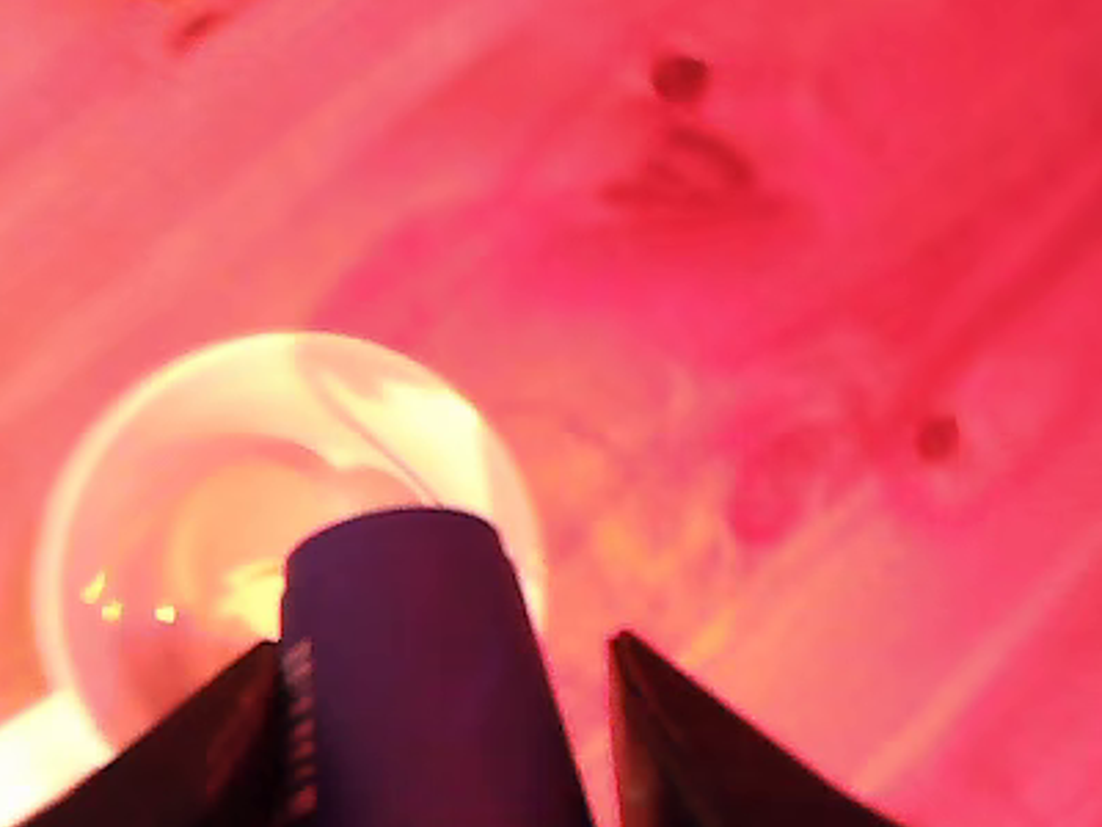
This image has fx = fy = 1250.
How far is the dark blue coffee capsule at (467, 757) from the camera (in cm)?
10.9
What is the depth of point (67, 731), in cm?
20.5
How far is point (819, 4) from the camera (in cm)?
32.5
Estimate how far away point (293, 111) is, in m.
0.31
